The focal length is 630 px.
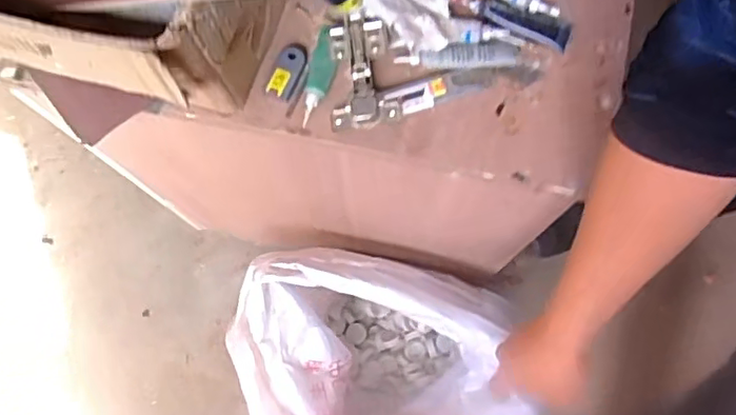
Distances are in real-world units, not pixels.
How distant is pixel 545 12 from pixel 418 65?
12.4 cm

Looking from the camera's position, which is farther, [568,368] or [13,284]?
[13,284]

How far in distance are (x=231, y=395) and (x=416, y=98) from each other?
97.1 centimetres

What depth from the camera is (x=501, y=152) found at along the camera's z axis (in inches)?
21.22

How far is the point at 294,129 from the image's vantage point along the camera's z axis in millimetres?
549

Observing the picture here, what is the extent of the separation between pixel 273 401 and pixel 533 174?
625mm

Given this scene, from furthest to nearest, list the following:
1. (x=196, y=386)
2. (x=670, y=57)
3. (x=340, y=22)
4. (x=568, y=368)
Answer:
(x=196, y=386) → (x=340, y=22) → (x=568, y=368) → (x=670, y=57)

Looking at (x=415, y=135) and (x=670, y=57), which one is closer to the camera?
(x=670, y=57)

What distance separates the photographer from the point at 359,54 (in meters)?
0.539

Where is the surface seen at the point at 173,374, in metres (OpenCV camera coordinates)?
(-0.428, 0.367, 1.374)

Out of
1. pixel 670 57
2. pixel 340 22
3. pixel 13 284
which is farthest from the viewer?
pixel 13 284

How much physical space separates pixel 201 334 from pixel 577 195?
1.087m

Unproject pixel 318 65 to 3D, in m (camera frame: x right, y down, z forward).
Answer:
(-0.043, -0.123, 0.544)

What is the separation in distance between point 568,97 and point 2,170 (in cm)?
139.8

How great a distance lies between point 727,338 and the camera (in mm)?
983

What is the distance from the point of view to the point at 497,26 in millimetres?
549

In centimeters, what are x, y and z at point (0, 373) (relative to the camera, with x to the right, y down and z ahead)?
(-82.0, 37.0, 139.4)

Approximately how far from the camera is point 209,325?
142.7 cm

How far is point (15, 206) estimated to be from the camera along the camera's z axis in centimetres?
147.5

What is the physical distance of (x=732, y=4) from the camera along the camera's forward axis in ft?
1.029

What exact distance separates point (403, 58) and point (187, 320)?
1044mm

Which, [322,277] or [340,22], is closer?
[340,22]

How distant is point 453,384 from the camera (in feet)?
3.313
